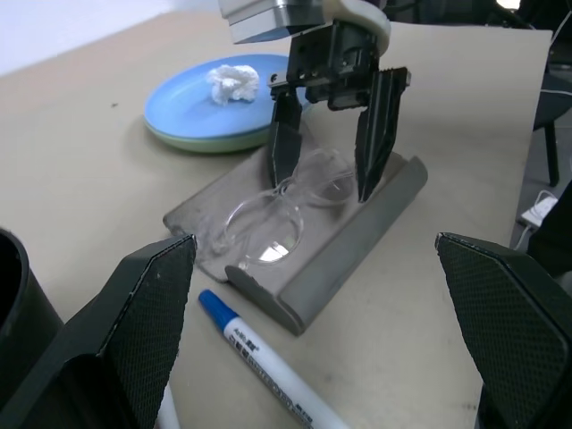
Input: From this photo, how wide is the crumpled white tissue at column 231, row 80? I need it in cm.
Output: 3.6
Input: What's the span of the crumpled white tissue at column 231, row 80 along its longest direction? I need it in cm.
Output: 5.2
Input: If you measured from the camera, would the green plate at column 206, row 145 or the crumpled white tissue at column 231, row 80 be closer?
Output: green plate
